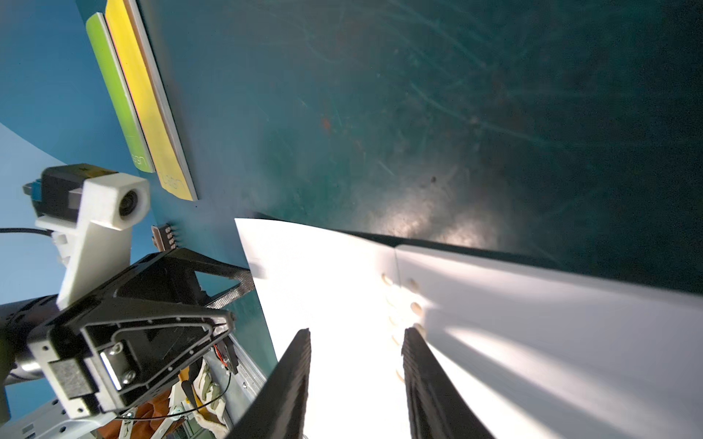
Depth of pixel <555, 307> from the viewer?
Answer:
6.9 cm
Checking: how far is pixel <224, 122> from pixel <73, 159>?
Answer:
59.7 cm
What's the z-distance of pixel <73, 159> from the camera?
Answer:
51.2 cm
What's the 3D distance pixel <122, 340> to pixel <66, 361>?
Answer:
2.6 cm
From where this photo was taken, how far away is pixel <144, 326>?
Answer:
15.4 cm
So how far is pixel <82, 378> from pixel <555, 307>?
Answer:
23.9 cm
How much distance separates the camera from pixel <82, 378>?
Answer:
14.5 cm
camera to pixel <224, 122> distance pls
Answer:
17.2 cm
